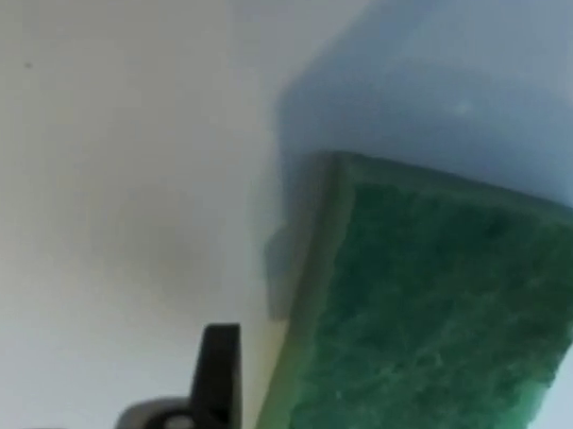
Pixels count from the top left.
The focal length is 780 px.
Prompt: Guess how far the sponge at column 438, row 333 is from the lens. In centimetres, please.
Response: 17.0 cm

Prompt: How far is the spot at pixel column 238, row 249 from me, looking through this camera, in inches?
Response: 6.8 in

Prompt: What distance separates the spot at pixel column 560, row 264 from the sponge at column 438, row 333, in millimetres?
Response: 30 mm

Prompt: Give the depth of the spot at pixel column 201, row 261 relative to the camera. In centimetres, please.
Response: 17.3 cm

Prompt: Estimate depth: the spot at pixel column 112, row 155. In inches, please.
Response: 6.3 in

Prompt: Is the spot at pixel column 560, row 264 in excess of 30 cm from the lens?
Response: nope

